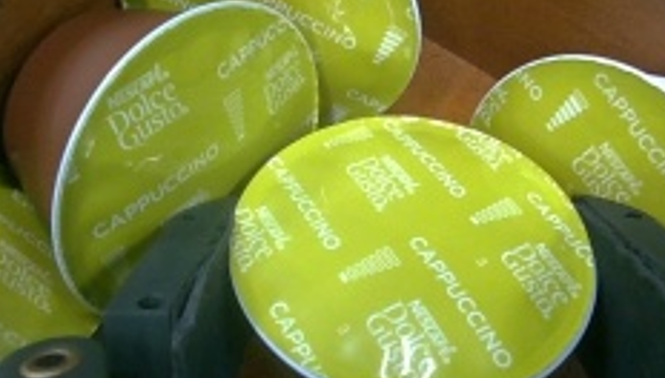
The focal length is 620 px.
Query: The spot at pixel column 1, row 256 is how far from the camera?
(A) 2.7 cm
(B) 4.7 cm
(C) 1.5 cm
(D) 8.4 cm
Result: (D)
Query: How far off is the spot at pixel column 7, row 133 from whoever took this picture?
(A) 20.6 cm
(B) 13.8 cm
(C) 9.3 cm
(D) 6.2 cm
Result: (C)
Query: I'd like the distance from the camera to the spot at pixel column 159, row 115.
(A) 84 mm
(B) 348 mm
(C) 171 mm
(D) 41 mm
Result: (A)
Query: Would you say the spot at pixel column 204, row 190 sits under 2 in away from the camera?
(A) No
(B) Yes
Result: (A)
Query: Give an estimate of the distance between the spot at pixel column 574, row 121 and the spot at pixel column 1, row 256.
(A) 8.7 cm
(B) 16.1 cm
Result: (A)
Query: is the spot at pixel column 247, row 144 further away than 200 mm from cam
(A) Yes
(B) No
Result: (B)
